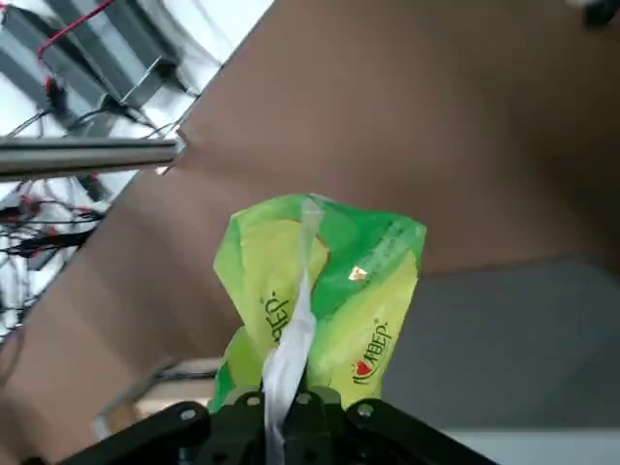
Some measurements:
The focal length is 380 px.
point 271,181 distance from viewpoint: 65 centimeters
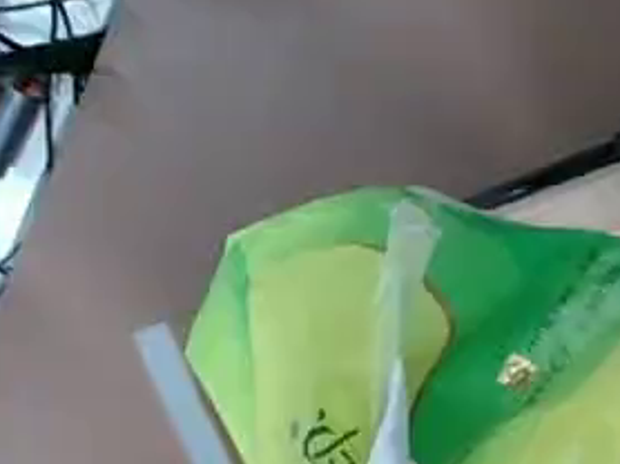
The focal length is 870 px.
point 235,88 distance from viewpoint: 62 centimeters
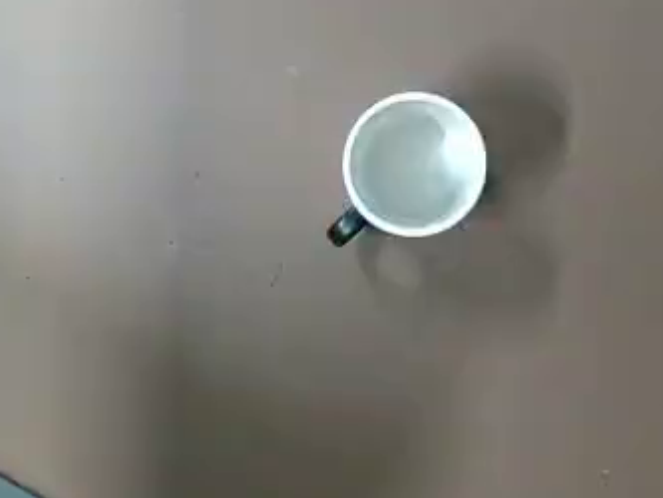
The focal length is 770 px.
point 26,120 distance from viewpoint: 61 centimeters
